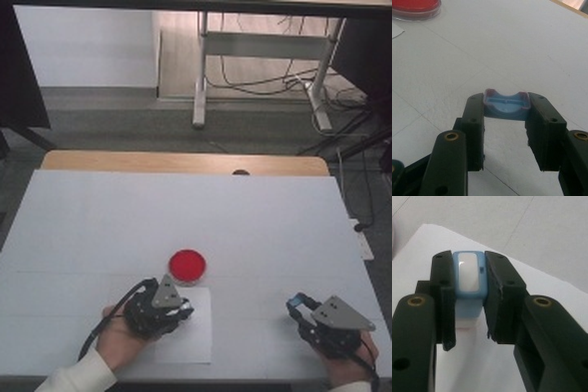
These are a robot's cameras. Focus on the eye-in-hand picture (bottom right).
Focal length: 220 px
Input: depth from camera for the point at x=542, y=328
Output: 0.069m.
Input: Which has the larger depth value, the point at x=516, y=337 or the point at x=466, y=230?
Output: The point at x=466, y=230.
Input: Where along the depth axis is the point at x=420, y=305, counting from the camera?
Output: 0.074m.
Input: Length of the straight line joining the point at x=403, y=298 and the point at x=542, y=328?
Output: 0.049m.
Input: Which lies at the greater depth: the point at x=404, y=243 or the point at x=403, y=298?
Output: The point at x=404, y=243.
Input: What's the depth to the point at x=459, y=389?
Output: 0.119m.
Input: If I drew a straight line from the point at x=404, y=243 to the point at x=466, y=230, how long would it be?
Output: 0.048m.
